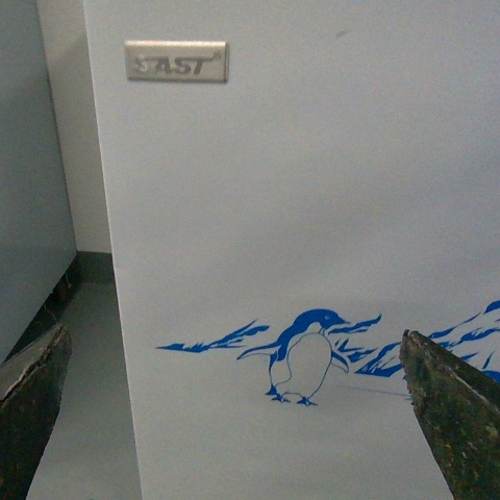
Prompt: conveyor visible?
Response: nope

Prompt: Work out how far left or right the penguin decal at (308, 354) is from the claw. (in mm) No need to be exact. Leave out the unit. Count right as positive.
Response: 95

